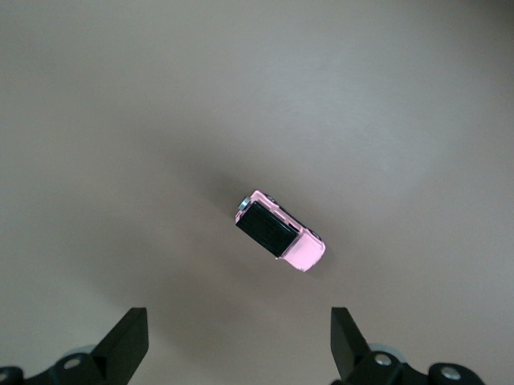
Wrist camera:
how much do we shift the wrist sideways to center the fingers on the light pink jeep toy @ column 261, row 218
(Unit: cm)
Estimate: 1.2 centimeters right.
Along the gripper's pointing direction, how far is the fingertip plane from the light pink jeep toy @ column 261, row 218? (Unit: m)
The light pink jeep toy @ column 261, row 218: 0.223 meters.
